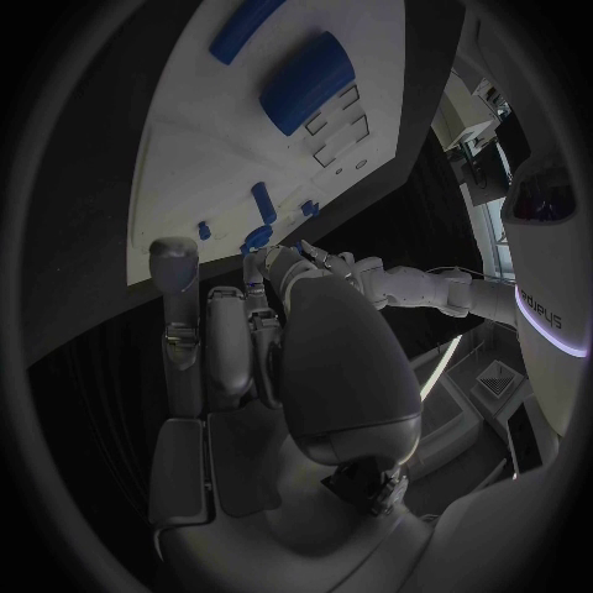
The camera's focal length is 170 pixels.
the surface at (283, 184) distance from viewpoint: 21.2 centimeters
the surface at (419, 218) distance to camera: 103.2 centimeters
nearer item, the surface at (171, 157) vs the surface at (318, 157): The surface at (171, 157)
distance from camera to the blue peg at (263, 201): 16.6 centimeters
nearer to lens (the surface at (232, 117) / the surface at (269, 134)): The surface at (232, 117)
the surface at (203, 274) camera depth: 35.9 centimeters
